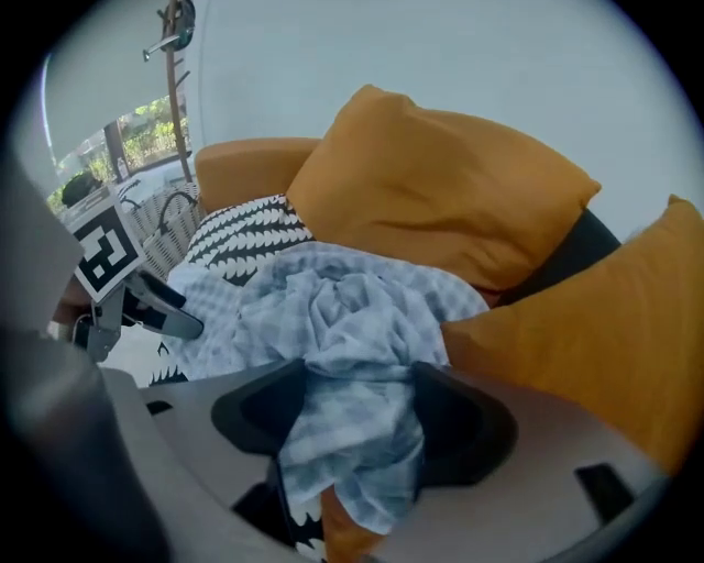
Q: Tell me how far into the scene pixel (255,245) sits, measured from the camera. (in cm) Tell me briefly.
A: 28.3 cm.
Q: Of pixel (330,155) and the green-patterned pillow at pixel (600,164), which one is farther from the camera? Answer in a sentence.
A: I can't tell, because I don't see any green-patterned pillow.
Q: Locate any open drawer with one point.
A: I can't tell, because I don't see any open drawer.
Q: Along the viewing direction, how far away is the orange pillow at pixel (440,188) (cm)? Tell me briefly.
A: Approximately 16.8 cm.
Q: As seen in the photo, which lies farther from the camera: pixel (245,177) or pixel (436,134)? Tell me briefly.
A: Pixel (245,177).
